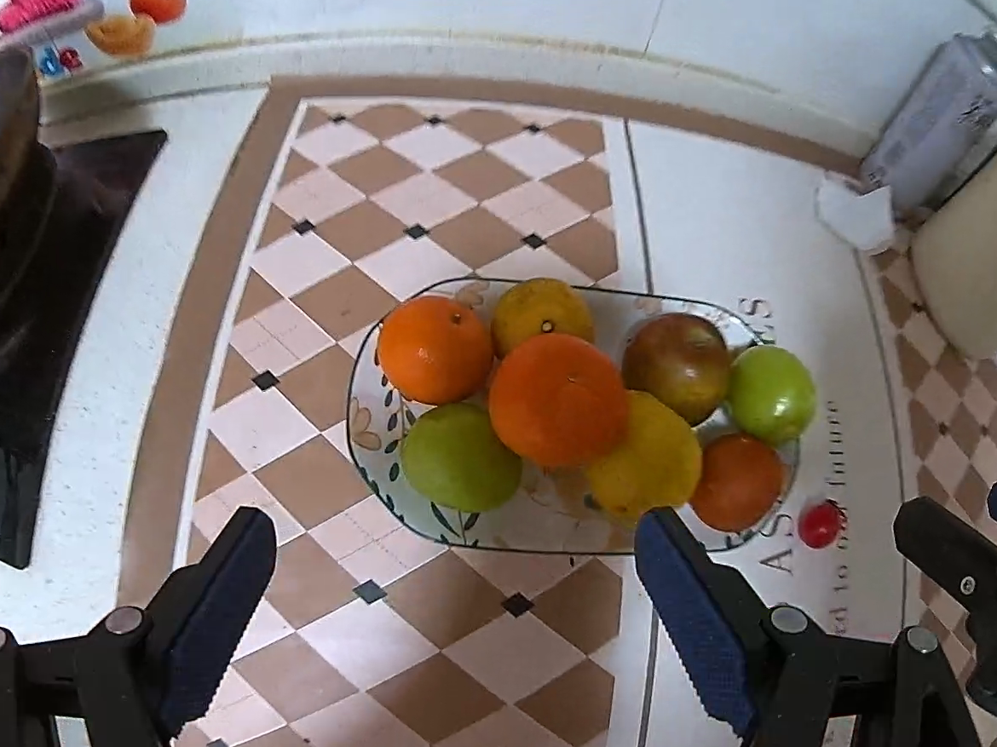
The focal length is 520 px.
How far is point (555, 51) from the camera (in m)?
0.387
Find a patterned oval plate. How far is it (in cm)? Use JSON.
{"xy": [554, 512], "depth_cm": 27.9}
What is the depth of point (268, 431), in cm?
30.7
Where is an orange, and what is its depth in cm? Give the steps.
Location: (558, 397)
Edges: (488, 400), (628, 400)
Size in the image = 628 - 488 = 140 px
Real size: about 6.5 cm
Distance from the camera = focal length * real size / size in the image = 520 * 6.5 / 140 = 24.1 cm
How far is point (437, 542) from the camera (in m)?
0.258
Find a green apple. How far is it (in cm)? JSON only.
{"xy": [771, 397], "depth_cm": 25.0}
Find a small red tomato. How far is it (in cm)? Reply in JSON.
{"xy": [819, 527], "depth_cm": 26.3}
